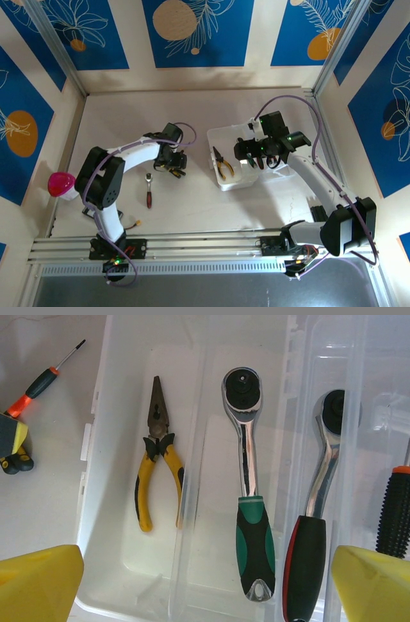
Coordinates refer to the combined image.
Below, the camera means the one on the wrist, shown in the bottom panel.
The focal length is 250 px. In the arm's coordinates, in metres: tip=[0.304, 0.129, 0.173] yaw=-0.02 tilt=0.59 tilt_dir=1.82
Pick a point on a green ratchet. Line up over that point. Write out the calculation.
Green ratchet: at (249, 507)
Spot straight below the gripper: (235, 518)
Gap right in the image ≈ 0.016 m
Gap up in the image ≈ 0.014 m
Image right, in the arm's axes = (cos(yaw), sin(yaw)) = (cos(-0.02), sin(-0.02)) = (1.000, -0.020)
Image up, in the arm's axes = (-sin(yaw), cos(yaw)) = (0.020, 1.000)
Move = gap right · image right + gap up · image up = 0.016 · (1.000, -0.020) + 0.014 · (0.020, 1.000) = (0.016, 0.014) m
Target = tip + move = (0.304, 0.129) + (0.016, 0.014) = (0.320, 0.143) m
Distance to move = √(0.016² + 0.014²) = 0.021 m
Lined up already (within 0.02 m)? 0.021 ≥ 0.02, so no
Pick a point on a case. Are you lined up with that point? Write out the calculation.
Case: at (121, 570)
Spot straight below the gripper: (235, 518)
Gap right in the image ≈ -0.118 m
Gap up in the image ≈ -0.057 m
Image right, in the arm's axes = (cos(yaw), sin(yaw)) = (cos(-0.02), sin(-0.02)) = (1.000, -0.020)
Image up, in the arm's axes = (-sin(yaw), cos(yaw)) = (0.020, 1.000)
Move = gap right · image right + gap up · image up = -0.118 · (1.000, -0.020) + (-0.057) · (0.020, 1.000) = (-0.119, -0.055) m
Target = tip + move = (0.304, 0.129) + (-0.119, -0.055) = (0.185, 0.074) m
Distance to move = √((-0.119)² + (-0.055)²) = 0.131 m
Lined up (within 0.02 m)? 0.131 ≥ 0.02, so no
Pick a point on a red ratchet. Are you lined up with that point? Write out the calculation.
Red ratchet: at (314, 526)
Spot straight below the gripper: (235, 518)
Gap right in the image ≈ 0.055 m
Gap up in the image ≈ 0.003 m
Image right, in the arm's axes = (cos(yaw), sin(yaw)) = (cos(-0.02), sin(-0.02)) = (1.000, -0.020)
Image up, in the arm's axes = (-sin(yaw), cos(yaw)) = (0.020, 1.000)
Move = gap right · image right + gap up · image up = 0.055 · (1.000, -0.020) + 0.003 · (0.020, 1.000) = (0.055, 0.002) m
Target = tip + move = (0.304, 0.129) + (0.055, 0.002) = (0.359, 0.131) m
Distance to move = √(0.055² + 0.002²) = 0.055 m
Lined up (within 0.02 m)? 0.055 ≥ 0.02, so no
